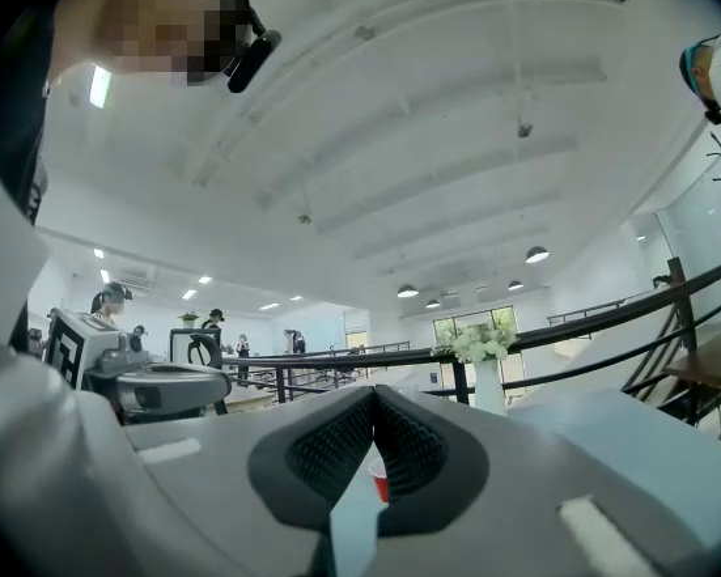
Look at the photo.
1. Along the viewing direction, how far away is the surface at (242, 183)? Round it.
2.7 meters
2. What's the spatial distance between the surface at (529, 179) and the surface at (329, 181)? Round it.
3.7 meters
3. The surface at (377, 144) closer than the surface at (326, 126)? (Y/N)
N
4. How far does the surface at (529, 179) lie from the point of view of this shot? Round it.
2.7 meters
